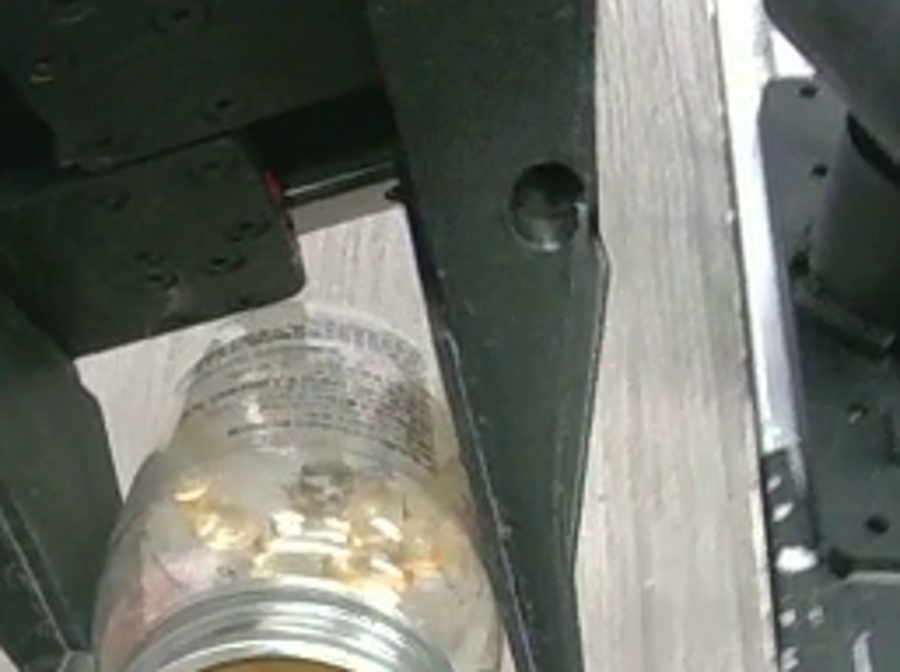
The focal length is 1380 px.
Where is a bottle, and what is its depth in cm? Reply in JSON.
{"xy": [295, 603], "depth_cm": 13.9}
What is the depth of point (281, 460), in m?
0.161
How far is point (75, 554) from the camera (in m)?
0.175
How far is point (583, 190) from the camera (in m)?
0.140
